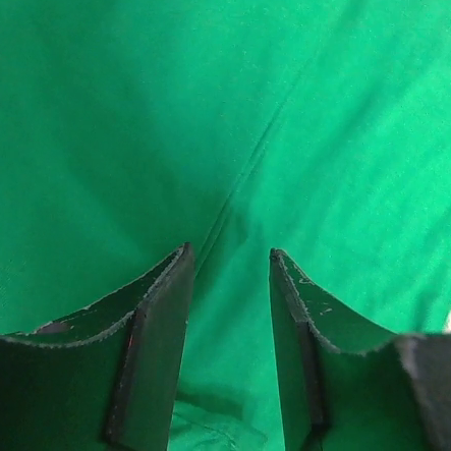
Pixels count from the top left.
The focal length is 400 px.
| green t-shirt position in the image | 227,85 |
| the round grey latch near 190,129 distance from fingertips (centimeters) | no round grey latch visible |
